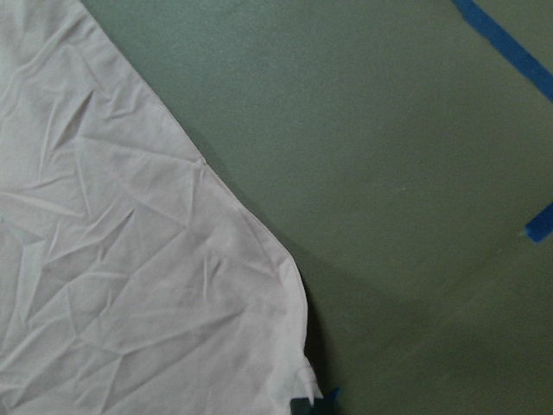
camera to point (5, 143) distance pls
23.7 cm.
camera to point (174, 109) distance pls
22.5 cm.
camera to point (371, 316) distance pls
19.8 cm.
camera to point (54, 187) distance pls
23.0 cm.
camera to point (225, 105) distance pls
22.1 cm.
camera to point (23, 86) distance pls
23.9 cm.
